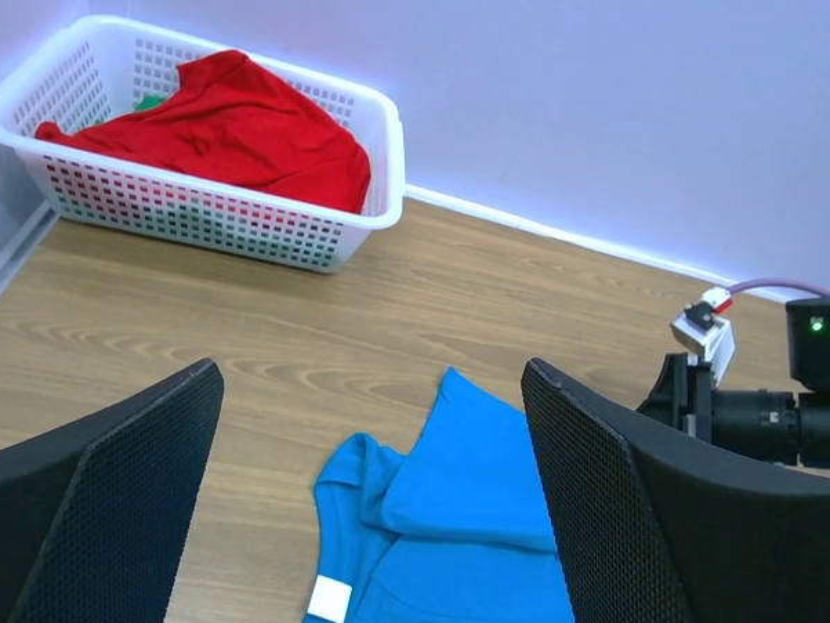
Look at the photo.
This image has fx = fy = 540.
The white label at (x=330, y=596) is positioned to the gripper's left.
